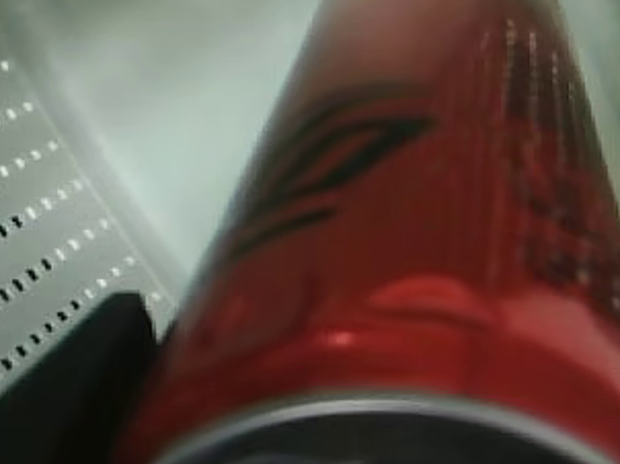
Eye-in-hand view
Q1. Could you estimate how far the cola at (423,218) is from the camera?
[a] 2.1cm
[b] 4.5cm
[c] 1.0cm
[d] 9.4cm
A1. [d] 9.4cm

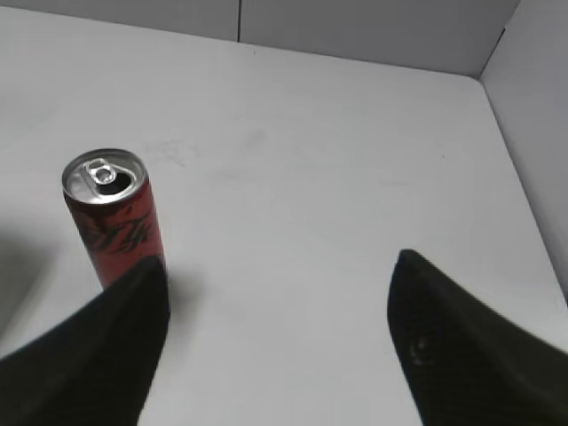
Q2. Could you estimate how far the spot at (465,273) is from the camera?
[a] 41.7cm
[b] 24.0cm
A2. [a] 41.7cm

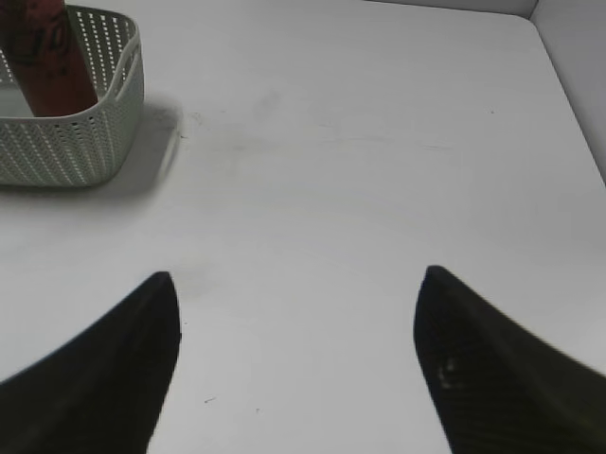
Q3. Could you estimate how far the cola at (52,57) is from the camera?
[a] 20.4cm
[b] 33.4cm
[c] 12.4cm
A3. [b] 33.4cm

